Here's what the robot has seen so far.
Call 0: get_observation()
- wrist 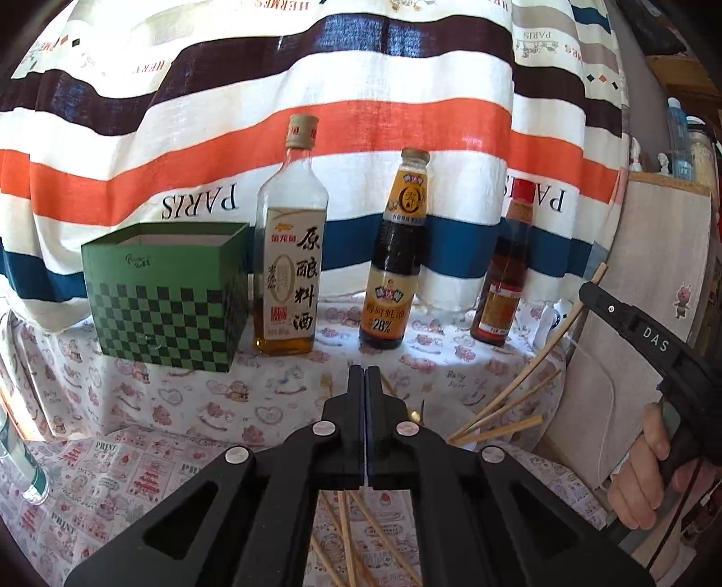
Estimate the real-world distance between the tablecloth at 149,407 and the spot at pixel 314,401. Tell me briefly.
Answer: About 23.3 cm.
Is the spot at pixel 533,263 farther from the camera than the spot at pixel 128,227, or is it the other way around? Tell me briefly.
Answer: The more distant is the spot at pixel 533,263.
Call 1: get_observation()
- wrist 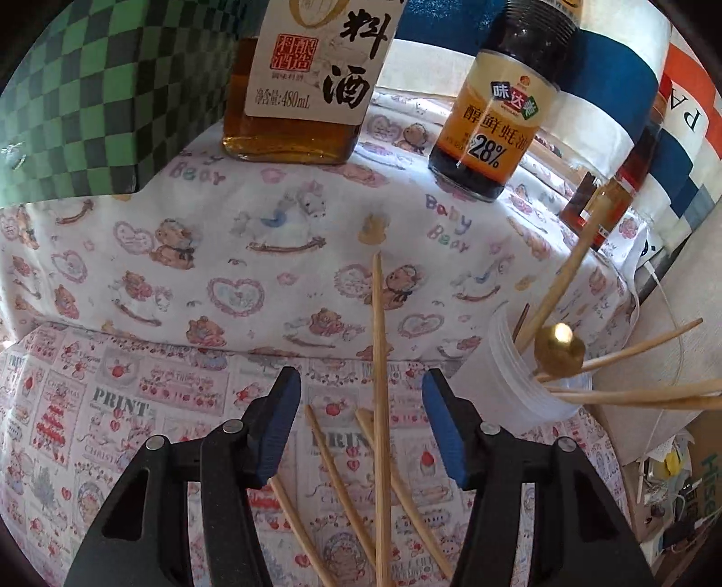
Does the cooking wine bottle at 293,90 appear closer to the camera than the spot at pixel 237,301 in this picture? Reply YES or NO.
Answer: YES
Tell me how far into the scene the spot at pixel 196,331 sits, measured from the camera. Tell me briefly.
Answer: Maybe 16.8 cm.
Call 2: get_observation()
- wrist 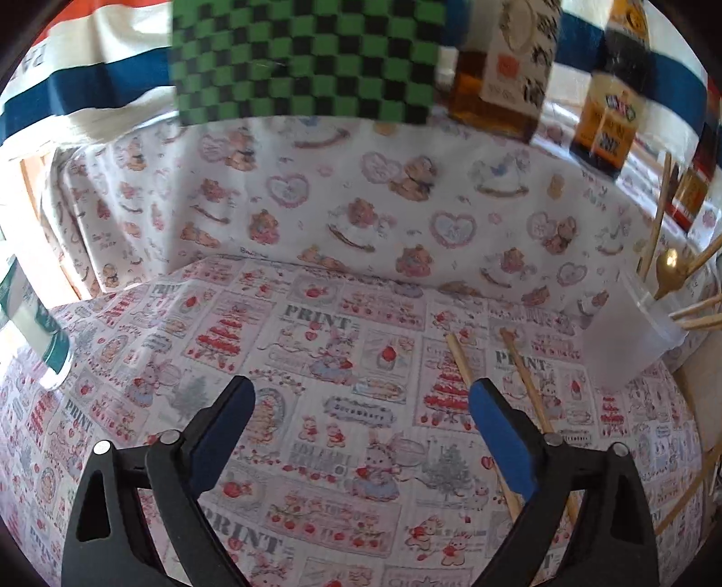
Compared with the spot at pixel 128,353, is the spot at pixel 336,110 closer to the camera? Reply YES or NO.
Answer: YES
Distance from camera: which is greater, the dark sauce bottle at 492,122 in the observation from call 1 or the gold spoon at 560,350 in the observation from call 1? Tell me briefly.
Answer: The dark sauce bottle is farther.
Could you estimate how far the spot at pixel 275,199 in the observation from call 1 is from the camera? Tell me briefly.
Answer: Its depth is about 11.4 cm.
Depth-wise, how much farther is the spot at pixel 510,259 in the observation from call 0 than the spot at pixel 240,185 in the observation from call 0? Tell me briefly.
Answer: My estimate is 7.2 cm.
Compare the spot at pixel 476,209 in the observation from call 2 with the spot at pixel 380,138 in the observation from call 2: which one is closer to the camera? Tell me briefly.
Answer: The spot at pixel 380,138 in the observation from call 2 is closest.
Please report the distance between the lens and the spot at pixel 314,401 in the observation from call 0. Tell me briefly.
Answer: I'd estimate 31.4 cm.
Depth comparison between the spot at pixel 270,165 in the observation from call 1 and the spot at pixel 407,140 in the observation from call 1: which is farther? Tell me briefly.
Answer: Farther: the spot at pixel 407,140 in the observation from call 1
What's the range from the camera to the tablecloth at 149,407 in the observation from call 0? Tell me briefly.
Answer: Roughly 27.5 cm.
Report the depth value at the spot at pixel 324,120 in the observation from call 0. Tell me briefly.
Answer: 25.7 cm.
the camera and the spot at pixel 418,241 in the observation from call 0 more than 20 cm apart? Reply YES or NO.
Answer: YES
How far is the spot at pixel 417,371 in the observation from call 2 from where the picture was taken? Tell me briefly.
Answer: It's 19.1 cm away.
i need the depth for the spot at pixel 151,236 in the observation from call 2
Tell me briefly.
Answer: Around 24.5 cm.
